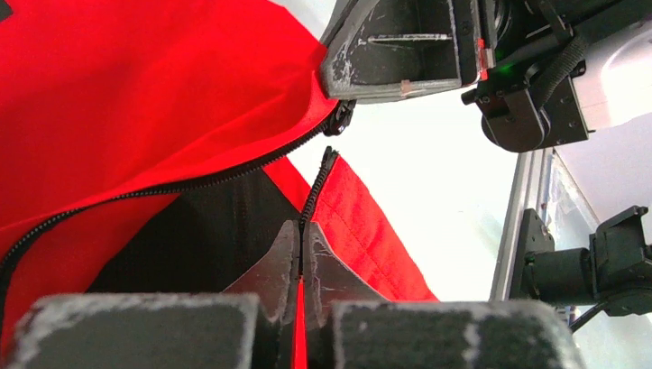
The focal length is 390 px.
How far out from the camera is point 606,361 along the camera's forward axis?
58.6 centimetres

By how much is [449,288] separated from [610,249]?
0.17 metres

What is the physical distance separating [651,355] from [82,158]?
95.0 cm

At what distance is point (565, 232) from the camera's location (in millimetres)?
616

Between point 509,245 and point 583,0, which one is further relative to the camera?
point 509,245

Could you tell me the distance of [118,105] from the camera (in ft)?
0.65

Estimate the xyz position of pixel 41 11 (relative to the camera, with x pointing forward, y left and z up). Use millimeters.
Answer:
(193, 149, 90)

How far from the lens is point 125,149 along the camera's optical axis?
19.7 centimetres

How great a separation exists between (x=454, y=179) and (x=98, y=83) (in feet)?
1.22

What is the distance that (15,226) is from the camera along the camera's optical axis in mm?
149

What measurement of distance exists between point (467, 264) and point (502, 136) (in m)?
0.18

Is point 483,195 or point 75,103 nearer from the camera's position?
point 75,103

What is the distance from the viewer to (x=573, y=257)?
438 millimetres

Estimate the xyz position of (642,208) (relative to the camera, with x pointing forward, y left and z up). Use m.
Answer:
(0.382, -0.302, -0.023)

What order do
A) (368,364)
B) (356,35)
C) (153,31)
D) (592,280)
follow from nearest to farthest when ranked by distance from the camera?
1. (368,364)
2. (356,35)
3. (153,31)
4. (592,280)

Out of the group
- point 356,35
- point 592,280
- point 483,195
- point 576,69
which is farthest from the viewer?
point 483,195

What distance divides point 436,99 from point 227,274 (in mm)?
350

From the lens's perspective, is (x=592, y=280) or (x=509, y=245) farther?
(x=509, y=245)

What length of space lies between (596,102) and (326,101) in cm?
20.8

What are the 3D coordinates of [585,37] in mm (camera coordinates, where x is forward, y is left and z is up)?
(237, -155, 88)

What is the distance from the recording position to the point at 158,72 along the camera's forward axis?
21.1 centimetres

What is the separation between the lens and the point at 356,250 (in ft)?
0.99

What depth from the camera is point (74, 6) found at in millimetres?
200
